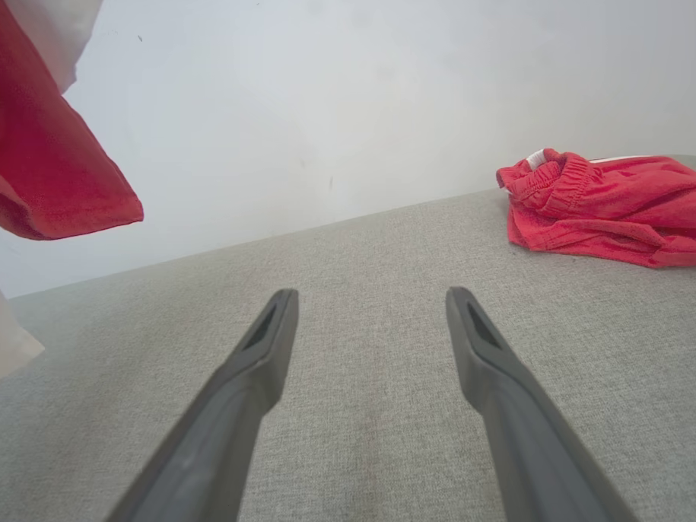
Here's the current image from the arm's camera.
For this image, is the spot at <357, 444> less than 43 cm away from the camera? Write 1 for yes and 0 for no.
1
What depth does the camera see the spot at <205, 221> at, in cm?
The camera is 58.6 cm from the spot at <205, 221>.
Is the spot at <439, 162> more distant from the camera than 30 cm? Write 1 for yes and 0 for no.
1
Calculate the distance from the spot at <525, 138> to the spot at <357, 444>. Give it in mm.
I'd say 469 mm.
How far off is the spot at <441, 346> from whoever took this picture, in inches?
8.1 in.
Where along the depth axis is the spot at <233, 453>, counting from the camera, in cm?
That's 6.6 cm.
